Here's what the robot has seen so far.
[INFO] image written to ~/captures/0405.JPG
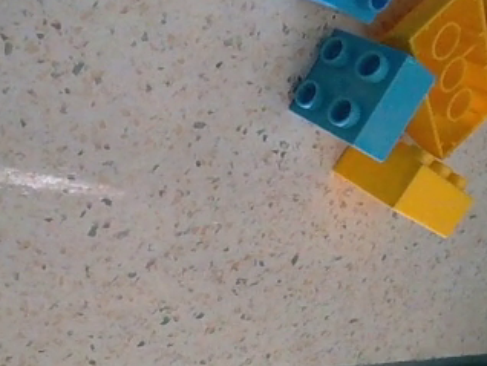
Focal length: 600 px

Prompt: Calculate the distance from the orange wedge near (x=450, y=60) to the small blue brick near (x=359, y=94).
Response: Approx. 46 mm.

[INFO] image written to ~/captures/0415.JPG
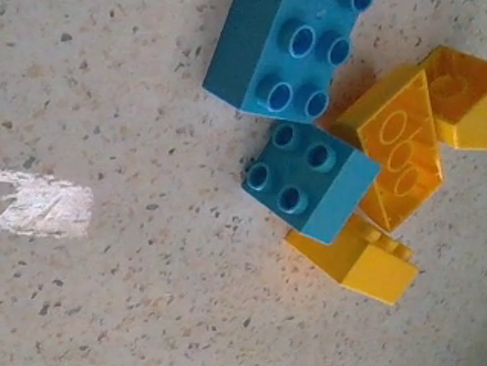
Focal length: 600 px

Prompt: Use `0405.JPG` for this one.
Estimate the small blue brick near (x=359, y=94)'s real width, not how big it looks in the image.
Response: Approx. 36 mm.

